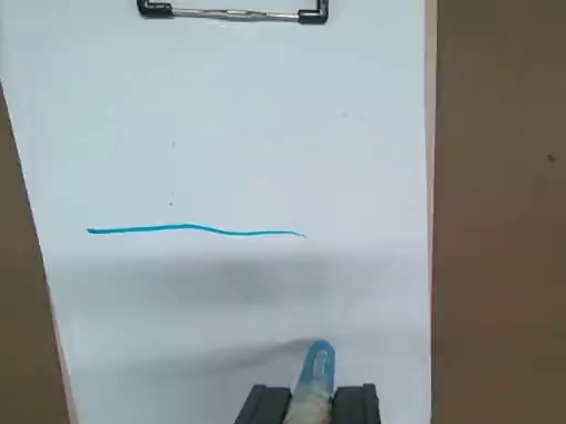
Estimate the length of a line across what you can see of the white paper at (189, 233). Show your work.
Actual size ~ 21.7 cm
Endpoints: (37, 235), (426, 231)
Size in the image = sqrt((426 - 37)**2 + (235 - 231)**2) = 389 px
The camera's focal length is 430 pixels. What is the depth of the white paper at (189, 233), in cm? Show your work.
Depth = focal length * actual size / size in the image = 430 * 21.7 / 389 = 24.0 cm
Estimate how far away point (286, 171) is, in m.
0.24
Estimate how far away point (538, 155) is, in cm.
27.8
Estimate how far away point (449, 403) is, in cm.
30.1
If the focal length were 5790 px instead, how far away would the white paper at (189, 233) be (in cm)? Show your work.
Depth = focal length * actual size / size in the image = 5790 * 21.7 / 389 = 323.0 cm
